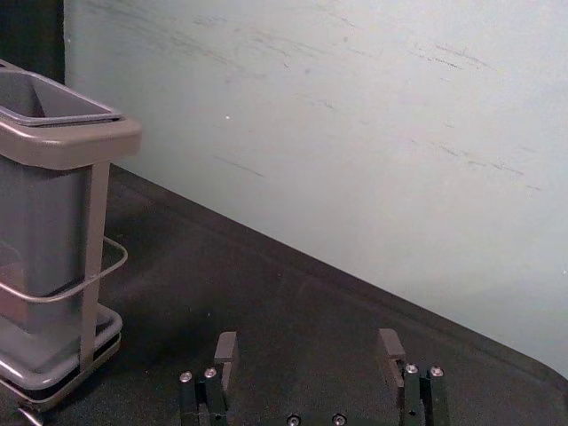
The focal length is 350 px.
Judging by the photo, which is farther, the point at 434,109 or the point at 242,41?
the point at 242,41

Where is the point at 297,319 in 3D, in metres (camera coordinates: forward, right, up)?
(0.494, 0.020, -0.150)

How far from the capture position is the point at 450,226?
2.163 ft

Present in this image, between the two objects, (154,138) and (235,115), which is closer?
(235,115)

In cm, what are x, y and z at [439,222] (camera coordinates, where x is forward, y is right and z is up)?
(66.3, 29.7, -1.6)

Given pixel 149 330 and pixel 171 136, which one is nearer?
pixel 149 330

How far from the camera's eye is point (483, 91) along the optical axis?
56.4 centimetres

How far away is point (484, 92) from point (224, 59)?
466 mm

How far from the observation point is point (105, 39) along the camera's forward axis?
738 mm

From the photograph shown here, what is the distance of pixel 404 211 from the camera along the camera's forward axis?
0.677 meters

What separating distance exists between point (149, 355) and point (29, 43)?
27.85 inches

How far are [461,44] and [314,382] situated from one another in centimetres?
54.9

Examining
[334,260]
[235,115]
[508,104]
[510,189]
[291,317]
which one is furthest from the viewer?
[334,260]

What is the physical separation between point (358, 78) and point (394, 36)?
8.5 cm

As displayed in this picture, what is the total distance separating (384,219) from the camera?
0.695 meters

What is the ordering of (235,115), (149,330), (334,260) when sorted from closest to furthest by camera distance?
1. (149,330)
2. (235,115)
3. (334,260)

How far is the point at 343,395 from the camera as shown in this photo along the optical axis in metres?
0.426

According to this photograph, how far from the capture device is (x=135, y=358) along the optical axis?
38.5 cm

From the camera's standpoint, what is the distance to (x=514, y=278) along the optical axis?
2.155 ft

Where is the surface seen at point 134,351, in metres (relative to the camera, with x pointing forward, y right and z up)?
(0.391, -0.168, -0.155)

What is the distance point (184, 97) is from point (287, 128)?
233mm

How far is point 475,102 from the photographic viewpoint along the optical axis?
573mm

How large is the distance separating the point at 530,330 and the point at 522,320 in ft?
0.086
